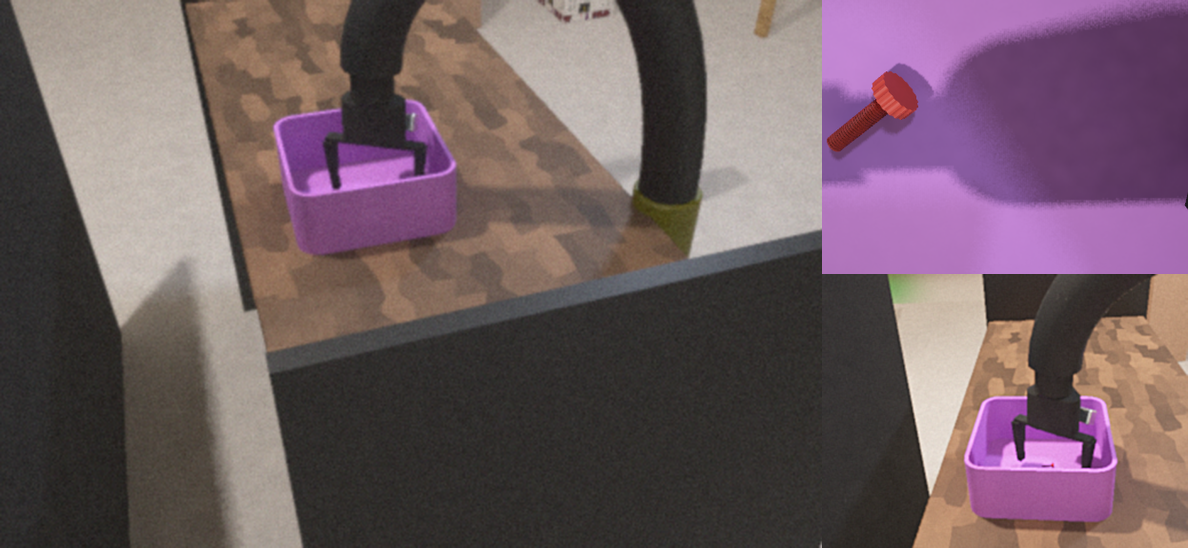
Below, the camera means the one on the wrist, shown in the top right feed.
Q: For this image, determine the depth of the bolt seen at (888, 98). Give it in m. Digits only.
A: 0.074
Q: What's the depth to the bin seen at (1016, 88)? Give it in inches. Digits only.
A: 3.3
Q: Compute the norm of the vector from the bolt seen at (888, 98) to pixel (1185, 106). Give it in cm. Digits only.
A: 6.3
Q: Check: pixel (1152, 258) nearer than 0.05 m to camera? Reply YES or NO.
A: NO
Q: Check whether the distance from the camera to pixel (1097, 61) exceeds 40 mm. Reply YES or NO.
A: YES
